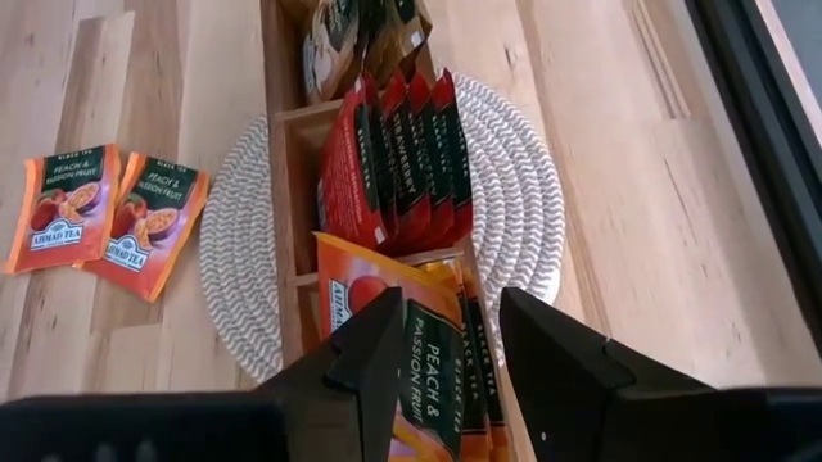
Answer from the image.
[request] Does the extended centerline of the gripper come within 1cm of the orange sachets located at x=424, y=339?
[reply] No.
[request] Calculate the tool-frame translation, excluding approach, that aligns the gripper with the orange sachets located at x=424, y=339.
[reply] Left 0.9cm, down 2.3cm.
